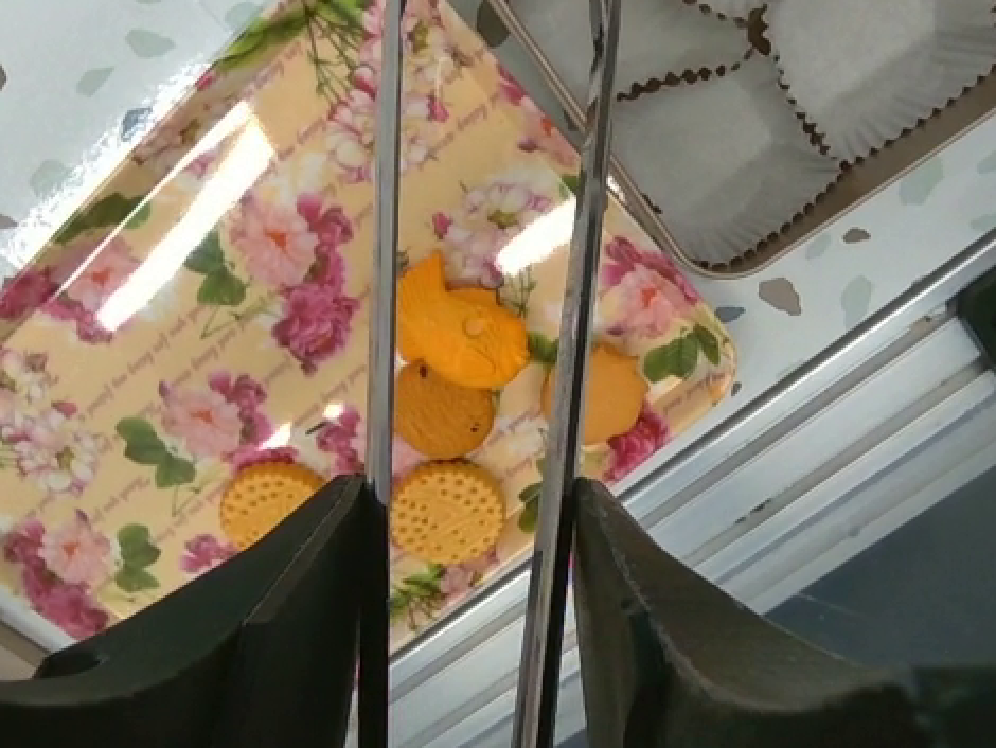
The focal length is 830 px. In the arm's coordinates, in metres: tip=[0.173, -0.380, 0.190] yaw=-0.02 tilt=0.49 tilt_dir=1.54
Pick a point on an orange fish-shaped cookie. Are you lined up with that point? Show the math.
Orange fish-shaped cookie: pixel (469, 337)
Where the gripper would land: (483, 258)
Gap right in the picture ≈ -0.005 m
Gap up in the picture ≈ -0.025 m
Picture right, in the arm's axes = (cos(yaw), sin(yaw)) = (cos(-0.02), sin(-0.02)) = (1.000, -0.020)
Picture up, in the arm's axes = (-sin(yaw), cos(yaw)) = (0.020, 1.000)
Move = gap right * picture right + gap up * picture up = -0.005 * (1.000, -0.020) + (-0.025) * (0.020, 1.000) = (-0.005, -0.025) m
Goal = tip + move = (0.173, -0.380) + (-0.005, -0.025) = (0.168, -0.405) m
Length of the move = sqrt((-0.005)^2 + (-0.025)^2) = 0.025 m
Lined up (within 0.02 m)? 0.025 >= 0.02, so no
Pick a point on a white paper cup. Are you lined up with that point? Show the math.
White paper cup: pixel (888, 30)
Where the gripper would land: (483, 258)
Gap right in the picture ≈ 0.138 m
Gap up in the picture ≈ 0.081 m
Picture right, in the arm's axes = (cos(yaw), sin(yaw)) = (cos(-0.02), sin(-0.02)) = (1.000, -0.020)
Picture up, in the arm's axes = (-sin(yaw), cos(yaw)) = (0.020, 1.000)
Move = gap right * picture right + gap up * picture up = 0.138 * (1.000, -0.020) + 0.081 * (0.020, 1.000) = (0.140, 0.078) m
Goal = tip + move = (0.173, -0.380) + (0.140, 0.078) = (0.313, -0.302) m
Length of the move = sqrt(0.140^2 + 0.078^2) = 0.160 m
Lined up (within 0.02 m)? 0.160 >= 0.02, so no
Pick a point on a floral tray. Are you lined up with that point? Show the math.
Floral tray: pixel (183, 337)
Where the gripper would land: (483, 258)
Gap right in the picture ≈ -0.116 m
Gap up in the picture ≈ -0.031 m
Picture right, in the arm's axes = (cos(yaw), sin(yaw)) = (cos(-0.02), sin(-0.02)) = (1.000, -0.020)
Picture up, in the arm's axes = (-sin(yaw), cos(yaw)) = (0.020, 1.000)
Move = gap right * picture right + gap up * picture up = -0.116 * (1.000, -0.020) + (-0.031) * (0.020, 1.000) = (-0.117, -0.029) m
Goal = tip + move = (0.173, -0.380) + (-0.117, -0.029) = (0.056, -0.409) m
Length of the move = sqrt((-0.117)^2 + (-0.029)^2) = 0.121 m
Lined up (within 0.02 m)? 0.121 >= 0.02, so no
